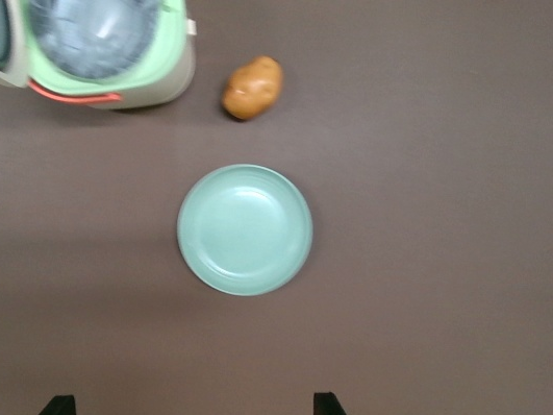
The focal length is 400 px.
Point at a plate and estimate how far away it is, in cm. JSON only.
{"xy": [245, 229], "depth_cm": 63.0}
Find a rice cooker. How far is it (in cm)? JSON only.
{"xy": [110, 57], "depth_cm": 43.1}
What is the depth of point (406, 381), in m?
0.67
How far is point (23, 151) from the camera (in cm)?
62.6
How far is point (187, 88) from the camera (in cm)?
60.0
